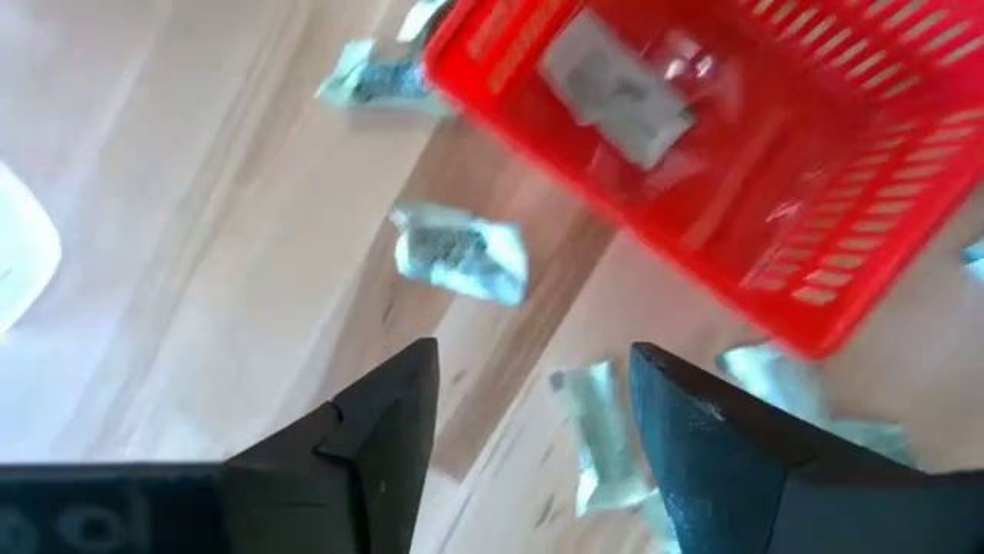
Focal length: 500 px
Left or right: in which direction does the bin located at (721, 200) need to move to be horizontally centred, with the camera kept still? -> Left
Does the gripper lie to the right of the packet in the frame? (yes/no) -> No
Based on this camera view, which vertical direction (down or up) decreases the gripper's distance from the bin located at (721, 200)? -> Up
